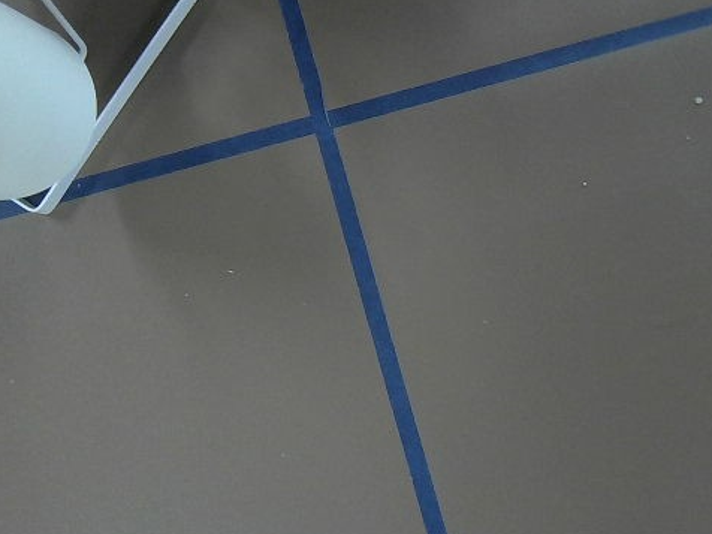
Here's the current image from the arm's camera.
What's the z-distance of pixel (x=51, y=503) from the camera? 14.5 in
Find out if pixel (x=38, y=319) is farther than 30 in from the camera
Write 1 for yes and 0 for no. 0
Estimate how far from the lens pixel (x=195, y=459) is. 14.5 in
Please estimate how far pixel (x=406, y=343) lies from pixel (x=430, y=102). 5.1 in
